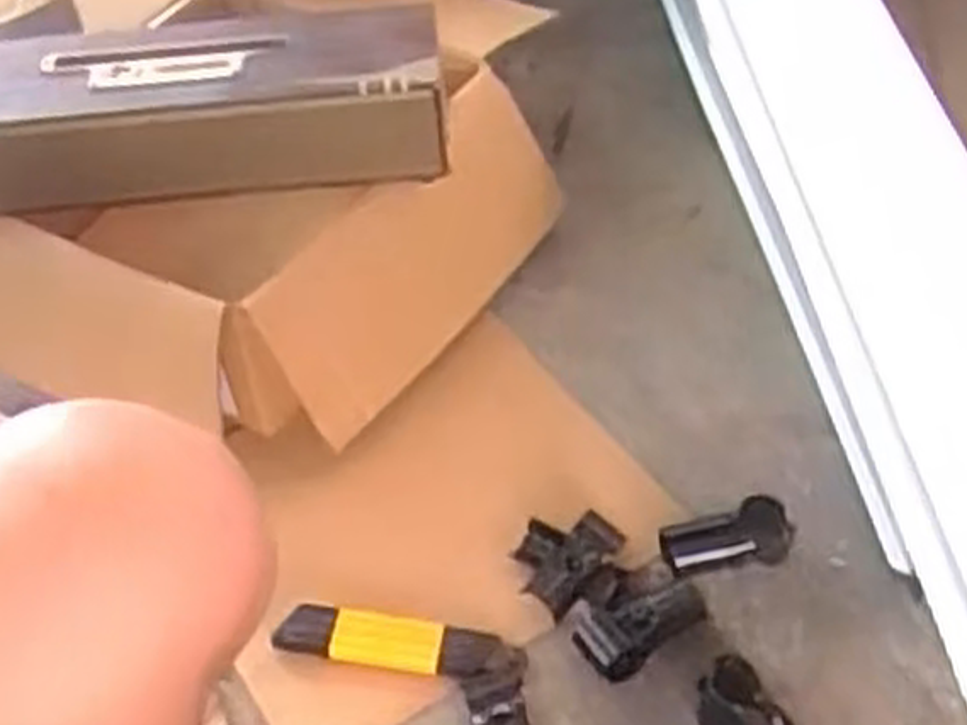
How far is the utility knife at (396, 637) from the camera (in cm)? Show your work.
Edges: (278, 624), (520, 664)
True size across the line of sight: about 15.0 cm
Size in pixels = sqrt((520 - 278)^2 + (664 - 624)^2) = 245 px
Focal length: about 1290 px
Depth = focal length * true size / size in pixels = 1290 * 15.0 / 245 = 79.0 cm
